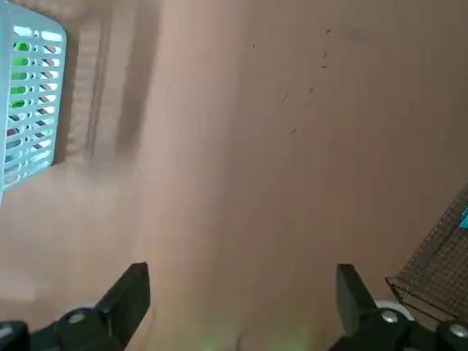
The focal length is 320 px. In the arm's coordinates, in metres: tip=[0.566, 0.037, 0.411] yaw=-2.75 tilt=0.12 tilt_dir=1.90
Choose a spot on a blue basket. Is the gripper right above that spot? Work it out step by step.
Blue basket: pixel (33, 41)
Spot straight below the gripper: (259, 133)
Gap right in the image ~ -0.296 m
Gap up in the image ~ 0.144 m
Image right, in the arm's axes = (cos(yaw), sin(yaw)) = (cos(-2.75), sin(-2.75)) = (-0.924, -0.382)
Image up, in the arm's axes = (-sin(yaw), cos(yaw)) = (0.382, -0.924)
Move = gap right * image right + gap up * image up = -0.296 * (-0.924, -0.382) + 0.144 * (0.382, -0.924) = (0.329, -0.020) m
New position = tip + move = (0.566, 0.037) + (0.329, -0.020) = (0.895, 0.017) m
Length of the move = sqrt(0.329**2 + (-0.020)**2) = 0.330 m
Lined up (within 0.02 m)? 0.330 >= 0.02, so no
